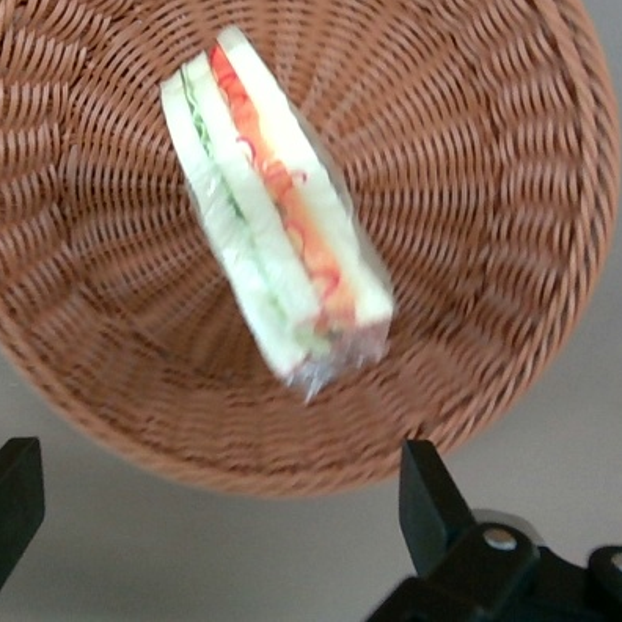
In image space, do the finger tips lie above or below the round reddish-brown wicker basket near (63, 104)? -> Below
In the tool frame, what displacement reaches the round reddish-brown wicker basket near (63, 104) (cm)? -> 9 cm left, then 10 cm up, then 15 cm forward
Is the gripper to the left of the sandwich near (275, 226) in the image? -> Yes
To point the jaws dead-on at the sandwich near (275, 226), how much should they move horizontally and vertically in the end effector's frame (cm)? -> 1 cm right, then 5 cm up
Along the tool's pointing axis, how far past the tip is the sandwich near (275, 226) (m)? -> 0.06 m
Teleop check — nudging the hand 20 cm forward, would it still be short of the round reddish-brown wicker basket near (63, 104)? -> No
